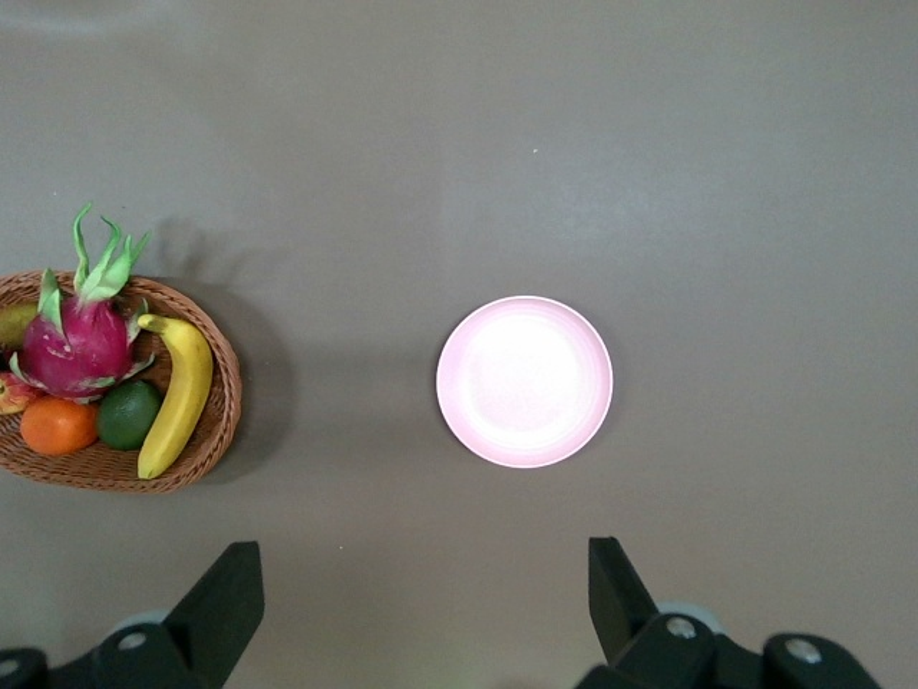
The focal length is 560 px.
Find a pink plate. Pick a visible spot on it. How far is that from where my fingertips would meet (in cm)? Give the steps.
Where the fingertips would meet: pixel (425, 549), depth ≈ 16.4 cm
Pink plate: pixel (524, 372), depth ≈ 63.1 cm
Forward = object depth − fingertip depth = 63.1 − 16.4 = 46.7 cm
Right of the fingertips ≈ 8.1 cm
Down from the fingertips ≈ -3.1 cm
Distance = √(forward² + right² + down²) = √(46.7² + 8.1² + (-3.1)²) = 47.5 cm
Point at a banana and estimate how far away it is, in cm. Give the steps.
Pixel: (192, 359)
Edges: (174, 319), (174, 461)
Size in pixels = 461 − 319 = 142 px
True size ≈ 16.3 cm
Depth = focal length × true size ÷ size in pixels = 560 × 16.3 ÷ 142 = 64.3 cm
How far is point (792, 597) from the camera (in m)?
0.658
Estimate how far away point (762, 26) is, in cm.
57.5
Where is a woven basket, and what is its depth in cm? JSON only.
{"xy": [101, 467], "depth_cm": 64.0}
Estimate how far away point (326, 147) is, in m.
0.620
